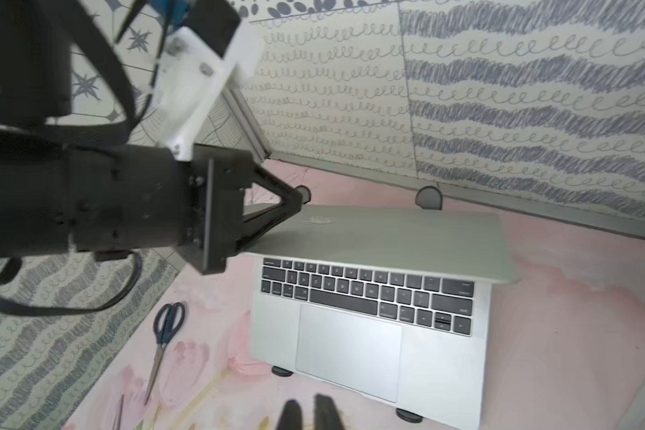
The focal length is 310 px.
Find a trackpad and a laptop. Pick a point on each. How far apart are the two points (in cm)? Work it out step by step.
Trackpad: pixel (348, 346), depth ≈ 39.3 cm
Laptop: pixel (372, 283), depth ≈ 38.1 cm
Offset in the image plane ≈ 8.1 cm
Depth offset = 39.3 - 38.1 = 1.2 cm
Distance = sqrt(offset in the image plane^2 + depth offset^2) = sqrt(8.1^2 + 1.2^2) = 8.2 cm
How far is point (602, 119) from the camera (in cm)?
33.7
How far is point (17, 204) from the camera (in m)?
0.130
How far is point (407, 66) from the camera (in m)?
0.415
